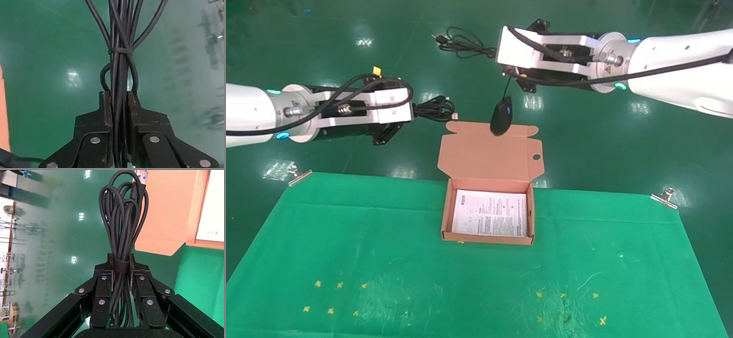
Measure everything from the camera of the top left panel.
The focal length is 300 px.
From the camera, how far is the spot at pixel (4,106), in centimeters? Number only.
55.8
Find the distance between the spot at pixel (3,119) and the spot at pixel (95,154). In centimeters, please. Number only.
49.0
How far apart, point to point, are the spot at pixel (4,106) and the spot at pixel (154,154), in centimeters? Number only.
50.3
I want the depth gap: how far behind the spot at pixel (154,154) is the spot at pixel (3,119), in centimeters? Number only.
44.7
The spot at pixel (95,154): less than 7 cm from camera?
No.
